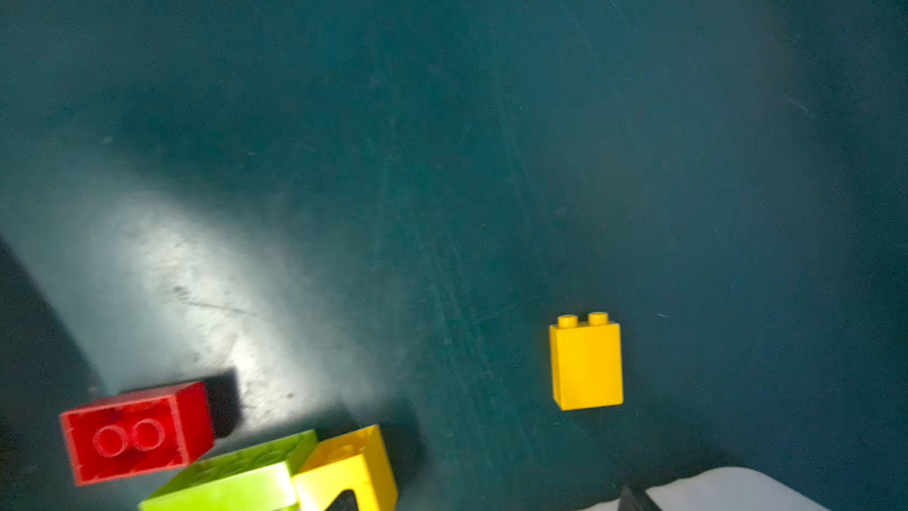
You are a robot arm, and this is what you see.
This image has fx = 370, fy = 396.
A curtain drawn across the picture starting from the right side would cover which first, the yellow brick at [585, 343] or the lime green lego at [237, 485]? the yellow brick
If the camera swivels sideways, in which direction, left or right, is the lime green lego at [237, 485] lost before it is ever centred? right
To move the red lego at [147, 431] toward the frame edge it is already nearest, should the wrist yaw left or right? right
In pixel coordinates, is x of the red lego at [147, 431] minus x of the yellow brick at [585, 343] positive or negative? negative
With pixel rows counted downward from the top edge, which has the smaller row number, the yellow brick at [585, 343] or the red lego at [147, 431]? the yellow brick
